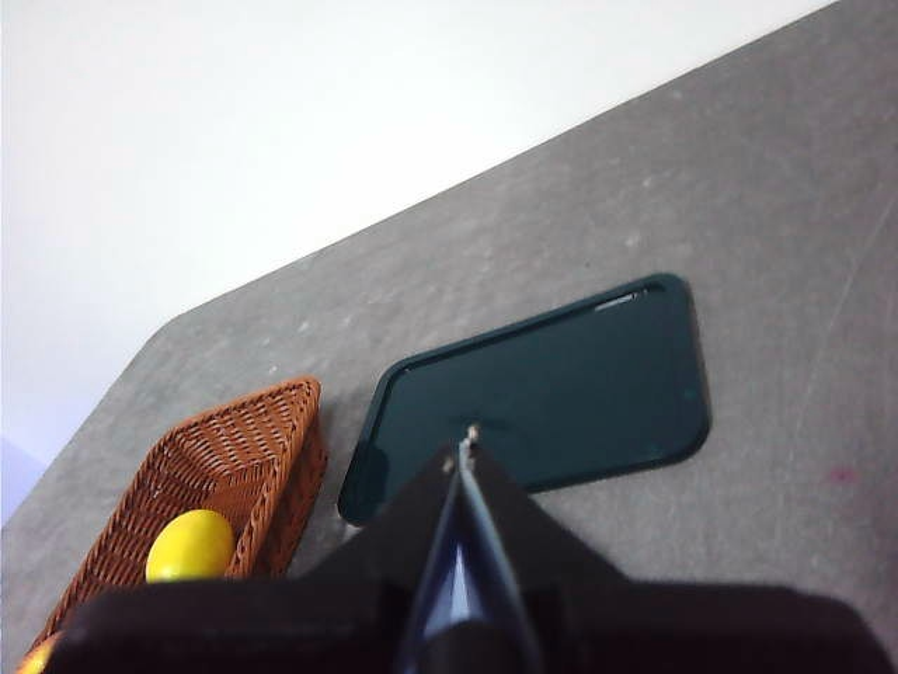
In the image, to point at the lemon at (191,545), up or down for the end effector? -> The answer is down.
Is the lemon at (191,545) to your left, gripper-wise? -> yes
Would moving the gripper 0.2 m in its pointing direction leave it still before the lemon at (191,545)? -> yes
